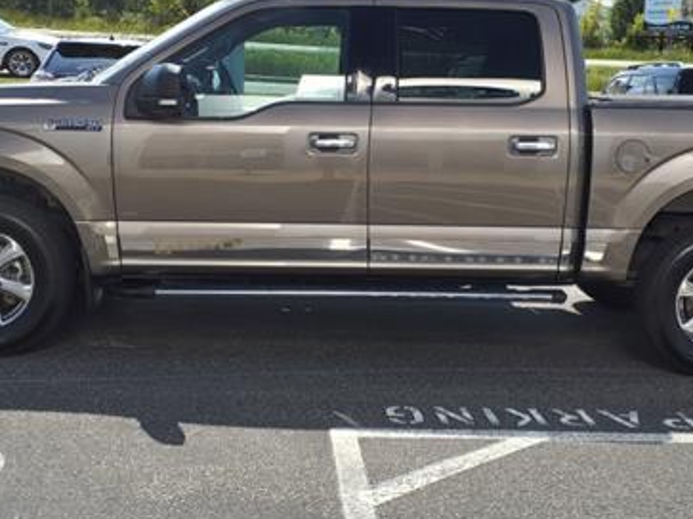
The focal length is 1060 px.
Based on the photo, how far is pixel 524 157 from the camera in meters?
5.30

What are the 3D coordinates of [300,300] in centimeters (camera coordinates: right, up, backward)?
(-29, -26, -689)

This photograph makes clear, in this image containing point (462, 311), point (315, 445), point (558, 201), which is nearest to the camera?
point (315, 445)

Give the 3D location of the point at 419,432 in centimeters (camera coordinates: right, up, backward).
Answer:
(32, -76, -472)

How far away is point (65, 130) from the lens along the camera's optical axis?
5.42 metres

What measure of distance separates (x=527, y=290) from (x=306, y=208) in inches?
49.7

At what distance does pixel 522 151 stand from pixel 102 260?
223cm

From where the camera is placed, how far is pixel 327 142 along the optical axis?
5.33 m

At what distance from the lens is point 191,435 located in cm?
464

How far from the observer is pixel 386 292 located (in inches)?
216

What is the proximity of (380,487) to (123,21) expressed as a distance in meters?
67.5

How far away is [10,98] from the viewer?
5.54m

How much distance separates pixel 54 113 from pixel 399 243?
1880 millimetres

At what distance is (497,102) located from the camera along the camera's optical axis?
537cm

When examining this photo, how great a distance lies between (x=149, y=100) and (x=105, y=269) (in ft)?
3.06

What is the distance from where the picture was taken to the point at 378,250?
5.45 m

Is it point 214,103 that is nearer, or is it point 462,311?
point 214,103

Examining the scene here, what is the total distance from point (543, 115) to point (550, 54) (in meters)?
0.35

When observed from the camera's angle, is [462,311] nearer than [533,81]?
No

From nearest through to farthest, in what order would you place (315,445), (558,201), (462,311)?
(315,445) < (558,201) < (462,311)

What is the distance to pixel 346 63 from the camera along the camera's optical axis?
5461mm

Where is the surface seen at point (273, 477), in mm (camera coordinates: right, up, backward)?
(-280, -848, -4201)
